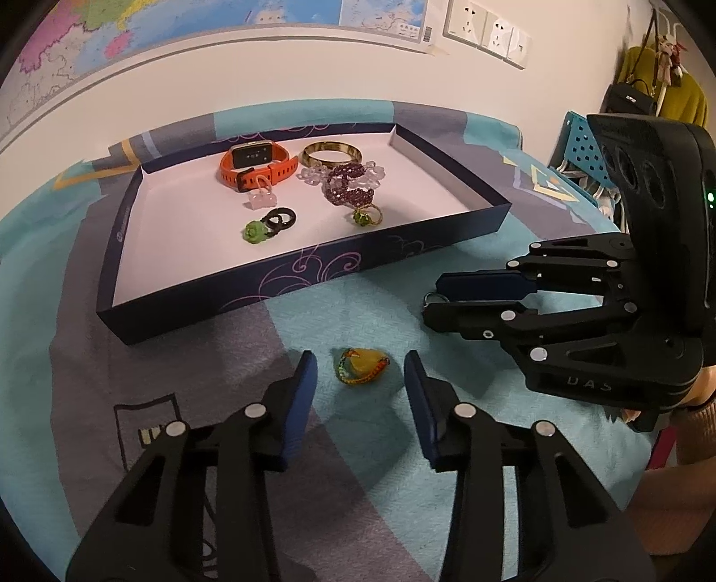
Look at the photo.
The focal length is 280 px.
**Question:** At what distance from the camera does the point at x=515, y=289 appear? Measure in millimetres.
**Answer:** 138 mm

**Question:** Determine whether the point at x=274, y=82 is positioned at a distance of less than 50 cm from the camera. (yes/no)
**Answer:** Yes

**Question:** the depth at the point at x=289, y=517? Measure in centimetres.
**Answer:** 8.1 cm

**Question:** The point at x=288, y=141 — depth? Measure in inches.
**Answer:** 10.0 in

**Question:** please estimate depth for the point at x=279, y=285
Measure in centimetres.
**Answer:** 14.4 cm

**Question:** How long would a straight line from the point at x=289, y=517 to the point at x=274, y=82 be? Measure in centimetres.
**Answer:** 40.6 cm

